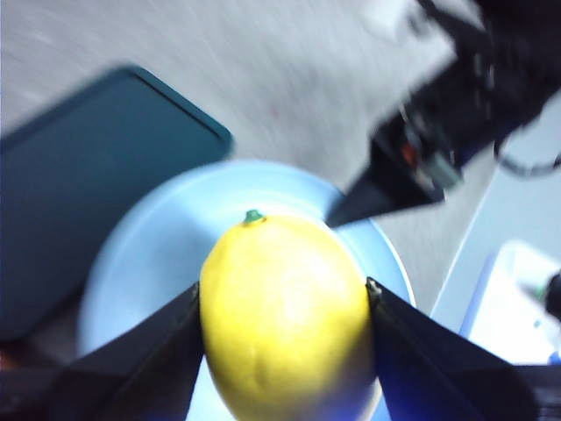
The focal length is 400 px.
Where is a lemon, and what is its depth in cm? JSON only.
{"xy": [285, 311], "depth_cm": 10.0}
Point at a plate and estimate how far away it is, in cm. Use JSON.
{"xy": [202, 206], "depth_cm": 28.1}
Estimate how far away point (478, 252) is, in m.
0.430
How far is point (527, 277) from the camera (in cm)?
42.4
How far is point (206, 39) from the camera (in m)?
0.504
